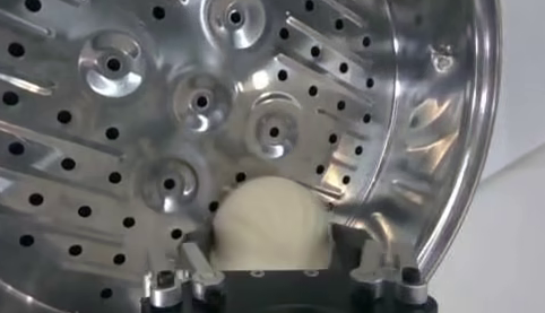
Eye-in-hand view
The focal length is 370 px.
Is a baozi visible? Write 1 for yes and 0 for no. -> 1
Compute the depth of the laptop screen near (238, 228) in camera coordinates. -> Not in the image.
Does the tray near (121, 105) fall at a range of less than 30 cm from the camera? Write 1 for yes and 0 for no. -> 1
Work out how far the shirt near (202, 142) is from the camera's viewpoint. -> Can't see any shirt.
